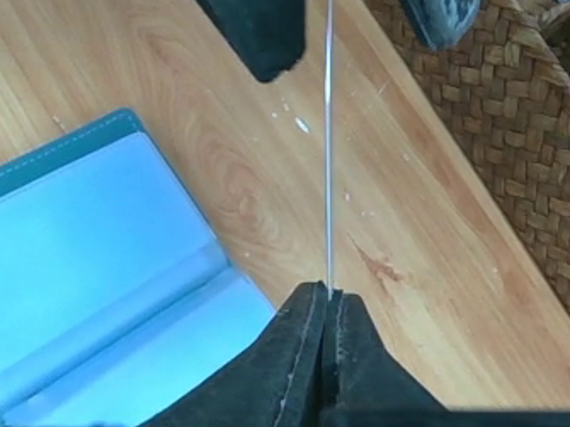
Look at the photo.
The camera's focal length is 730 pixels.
<question>In this picture, how far from the camera is pixel (330, 72)? Give it in cm.</question>
<answer>34.9 cm</answer>
<question>Estimate how far from the lens pixel (279, 118) is. Give it in cm.</question>
<answer>33.1 cm</answer>
<question>Which lies at the greater depth: pixel (381, 194) or pixel (119, 225)?</question>
<answer>Pixel (381, 194)</answer>
<question>Between pixel (329, 308) and pixel (184, 109), what's closest to the camera?</question>
<answer>Pixel (329, 308)</answer>
<question>What is the depth value of pixel (191, 257)? Give it in cm.</question>
<answer>28.3 cm</answer>
